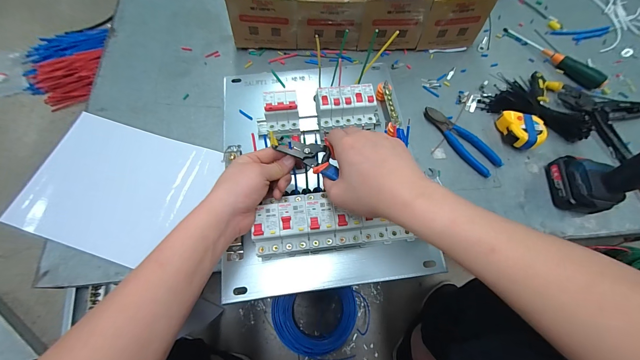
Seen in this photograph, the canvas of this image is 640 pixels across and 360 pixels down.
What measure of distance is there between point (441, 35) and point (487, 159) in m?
0.284

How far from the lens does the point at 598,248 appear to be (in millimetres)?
844

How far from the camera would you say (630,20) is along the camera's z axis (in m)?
0.681

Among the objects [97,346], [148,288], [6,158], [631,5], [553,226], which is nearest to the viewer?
[97,346]

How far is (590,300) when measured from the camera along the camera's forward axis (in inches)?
8.15

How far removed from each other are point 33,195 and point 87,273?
183mm

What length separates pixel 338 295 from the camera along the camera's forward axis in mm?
758

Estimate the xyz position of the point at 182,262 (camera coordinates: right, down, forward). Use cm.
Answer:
(-13.4, 8.0, 26.2)

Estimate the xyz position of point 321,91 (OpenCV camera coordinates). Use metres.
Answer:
(0.002, -0.142, 0.428)

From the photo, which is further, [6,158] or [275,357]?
[6,158]

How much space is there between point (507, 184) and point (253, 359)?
73.8 centimetres

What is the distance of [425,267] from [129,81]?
634 mm

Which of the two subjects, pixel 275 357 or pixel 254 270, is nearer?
pixel 254 270

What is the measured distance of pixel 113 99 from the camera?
1.649 ft

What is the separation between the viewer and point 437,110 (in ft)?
1.690

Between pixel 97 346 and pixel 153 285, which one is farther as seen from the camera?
pixel 153 285

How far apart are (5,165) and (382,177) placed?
1262 mm

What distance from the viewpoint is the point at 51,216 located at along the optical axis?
1.559 feet

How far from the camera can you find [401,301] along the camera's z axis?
2.638 ft

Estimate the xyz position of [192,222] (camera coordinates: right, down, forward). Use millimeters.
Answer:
(-135, 45, 285)

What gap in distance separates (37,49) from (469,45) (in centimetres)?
153.2

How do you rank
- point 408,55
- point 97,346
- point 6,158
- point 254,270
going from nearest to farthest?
1. point 97,346
2. point 254,270
3. point 408,55
4. point 6,158

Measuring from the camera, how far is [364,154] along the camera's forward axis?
0.963 feet
